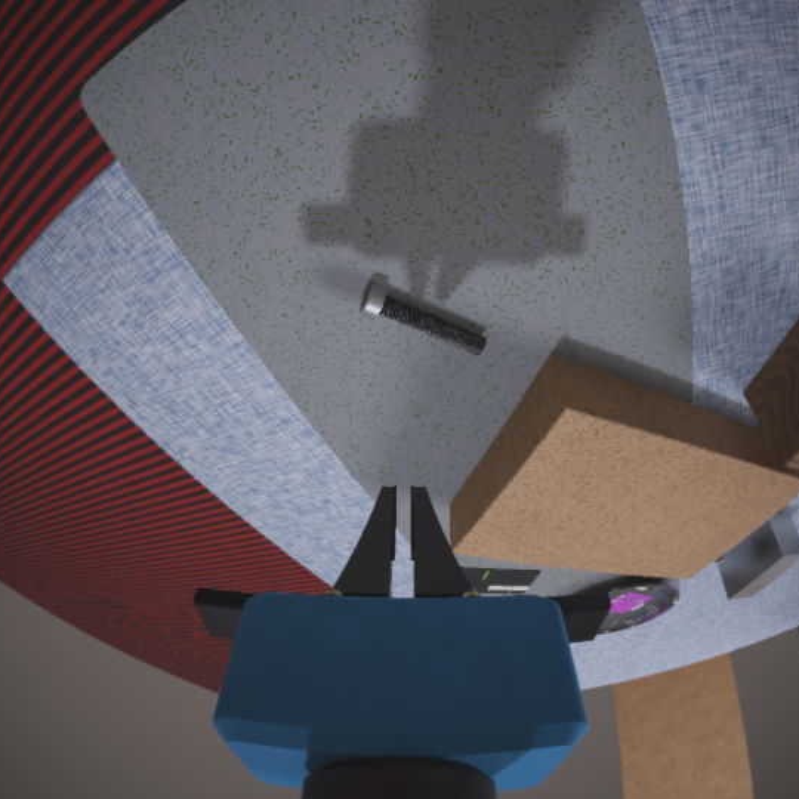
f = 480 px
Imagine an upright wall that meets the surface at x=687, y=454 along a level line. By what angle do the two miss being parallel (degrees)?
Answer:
approx. 90 deg
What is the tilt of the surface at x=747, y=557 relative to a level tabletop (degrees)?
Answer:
approx. 90 deg
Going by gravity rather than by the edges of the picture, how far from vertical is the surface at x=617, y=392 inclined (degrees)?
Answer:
approx. 0 deg
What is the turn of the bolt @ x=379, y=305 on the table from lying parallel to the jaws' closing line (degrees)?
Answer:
approx. 25 deg
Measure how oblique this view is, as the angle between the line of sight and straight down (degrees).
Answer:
approx. 44 deg
